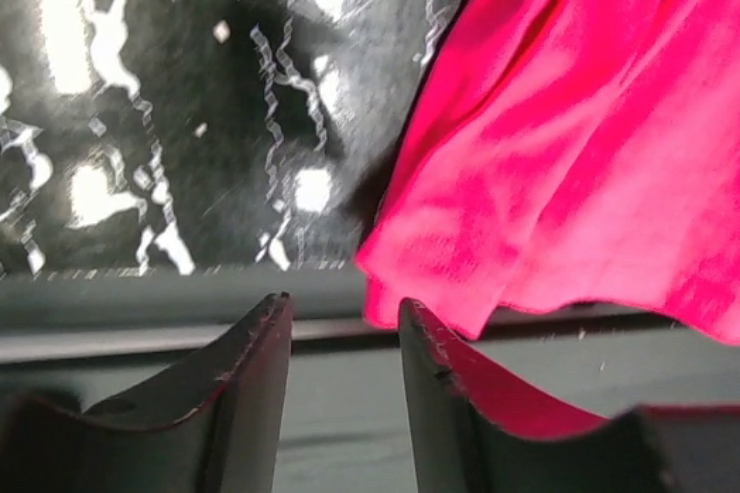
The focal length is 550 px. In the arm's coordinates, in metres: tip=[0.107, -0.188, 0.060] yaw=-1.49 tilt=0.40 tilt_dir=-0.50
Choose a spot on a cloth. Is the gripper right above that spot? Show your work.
Cloth: pixel (600, 150)
Where the gripper would land: (311, 222)
Gap right in the picture ≈ 0.100 m
Gap up in the picture ≈ 0.024 m
Picture right, in the arm's axes = (cos(yaw), sin(yaw)) = (cos(-1.49), sin(-1.49)) = (0.081, -0.997)
Picture up, in the arm's axes = (-sin(yaw), cos(yaw)) = (0.997, 0.081)
Move = gap right × picture right + gap up × picture up = 0.100 × (0.081, -0.997) + 0.024 × (0.997, 0.081) = (0.032, -0.098) m
New position = tip + move = (0.107, -0.188) + (0.032, -0.098) = (0.139, -0.286) m
Length of the move = √(0.032² + (-0.098)²) = 0.103 m
Lined up (within 0.02 m)? 0.103 ≥ 0.02, so no
